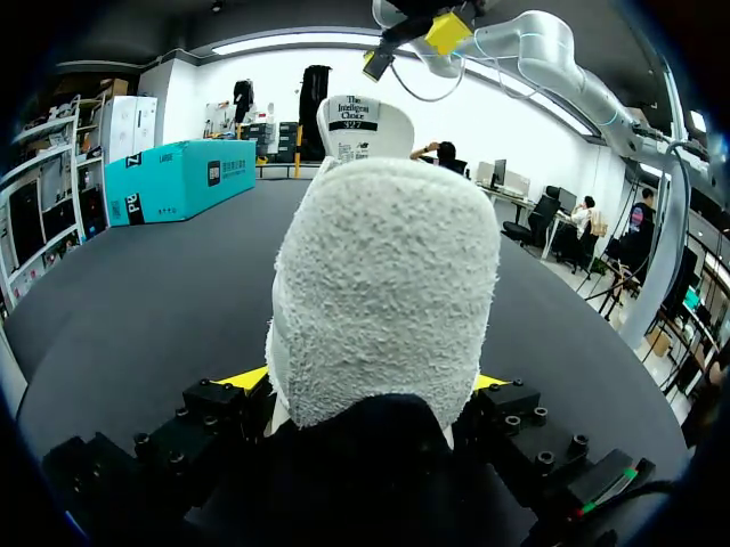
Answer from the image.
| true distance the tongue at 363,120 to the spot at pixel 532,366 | 22.0 centimetres |
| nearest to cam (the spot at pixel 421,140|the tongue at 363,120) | the tongue at 363,120 |
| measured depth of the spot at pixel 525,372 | 14.6 centimetres |
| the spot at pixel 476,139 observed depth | 272.9 centimetres |
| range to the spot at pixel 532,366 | 15.1 centimetres |
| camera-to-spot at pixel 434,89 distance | 236.9 centimetres |
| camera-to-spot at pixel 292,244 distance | 5.5 centimetres |
